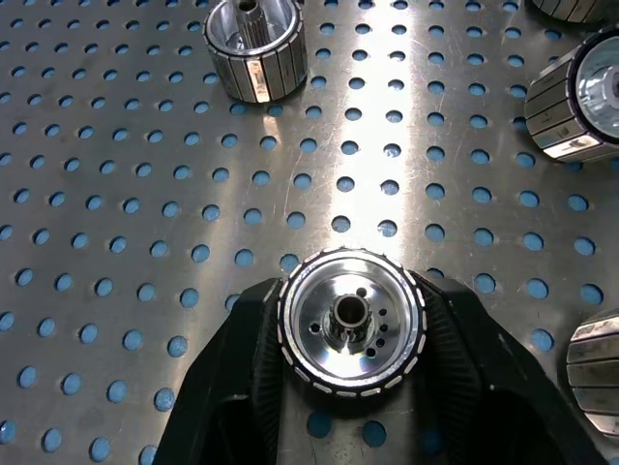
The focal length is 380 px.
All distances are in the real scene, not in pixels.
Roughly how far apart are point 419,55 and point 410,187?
6.2 centimetres

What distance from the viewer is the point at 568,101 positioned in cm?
11.5

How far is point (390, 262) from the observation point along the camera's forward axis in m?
0.10

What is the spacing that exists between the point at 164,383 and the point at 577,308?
12.6cm

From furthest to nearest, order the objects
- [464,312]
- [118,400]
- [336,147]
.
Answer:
[336,147] > [118,400] > [464,312]

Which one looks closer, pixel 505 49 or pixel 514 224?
pixel 514 224

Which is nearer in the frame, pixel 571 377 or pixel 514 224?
pixel 571 377

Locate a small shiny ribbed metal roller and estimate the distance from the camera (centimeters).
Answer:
[349,324], 9.7 centimeters

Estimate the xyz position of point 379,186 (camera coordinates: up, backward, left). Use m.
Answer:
(0.017, -0.134, -0.024)

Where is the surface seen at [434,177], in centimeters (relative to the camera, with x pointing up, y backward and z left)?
(2.0, -13.3, -4.3)

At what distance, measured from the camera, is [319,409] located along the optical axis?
0.335 ft

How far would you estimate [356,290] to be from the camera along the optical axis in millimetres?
102

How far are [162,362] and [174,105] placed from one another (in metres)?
0.10

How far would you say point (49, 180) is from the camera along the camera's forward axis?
14.9cm

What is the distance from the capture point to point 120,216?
0.458 ft

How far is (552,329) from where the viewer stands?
0.360ft

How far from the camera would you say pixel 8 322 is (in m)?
0.13

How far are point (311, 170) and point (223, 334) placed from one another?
0.248 feet
